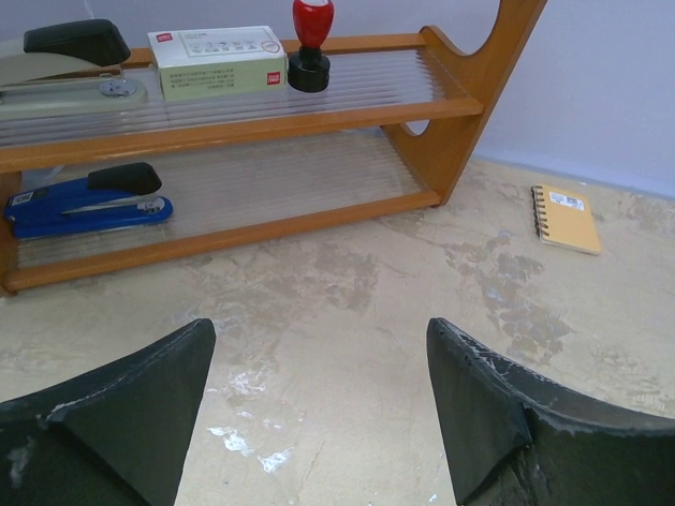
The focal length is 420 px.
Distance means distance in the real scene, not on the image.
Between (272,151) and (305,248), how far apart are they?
0.552ft

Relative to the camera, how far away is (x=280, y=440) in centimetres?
35.8

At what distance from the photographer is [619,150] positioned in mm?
619

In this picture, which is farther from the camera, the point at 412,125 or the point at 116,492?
the point at 412,125

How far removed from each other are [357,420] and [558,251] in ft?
1.145

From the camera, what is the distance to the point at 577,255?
0.536m

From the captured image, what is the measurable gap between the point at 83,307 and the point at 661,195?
2.659 ft

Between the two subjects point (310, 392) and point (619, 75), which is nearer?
point (310, 392)

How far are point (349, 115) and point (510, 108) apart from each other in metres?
0.326

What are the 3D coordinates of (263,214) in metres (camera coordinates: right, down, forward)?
(-0.088, -0.045, 0.502)

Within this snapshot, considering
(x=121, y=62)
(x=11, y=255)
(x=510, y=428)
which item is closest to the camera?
(x=510, y=428)

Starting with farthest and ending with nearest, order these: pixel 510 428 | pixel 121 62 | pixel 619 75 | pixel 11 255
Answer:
pixel 619 75
pixel 11 255
pixel 121 62
pixel 510 428

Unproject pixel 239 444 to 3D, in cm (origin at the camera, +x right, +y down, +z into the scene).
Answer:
(-8.3, 16.3, 35.1)

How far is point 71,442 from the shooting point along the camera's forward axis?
0.226 ft

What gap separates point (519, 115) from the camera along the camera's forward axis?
0.601 metres

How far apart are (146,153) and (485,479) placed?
32.7 centimetres

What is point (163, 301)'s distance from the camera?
42.0 cm

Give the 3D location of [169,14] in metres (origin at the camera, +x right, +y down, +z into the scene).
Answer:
(-0.217, -0.308, 0.539)

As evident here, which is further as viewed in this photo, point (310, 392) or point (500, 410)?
point (310, 392)

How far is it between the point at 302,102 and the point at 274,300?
19.9 centimetres

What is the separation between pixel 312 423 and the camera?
0.369 meters

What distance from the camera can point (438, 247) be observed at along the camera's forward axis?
1.681 feet

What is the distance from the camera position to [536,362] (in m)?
0.435
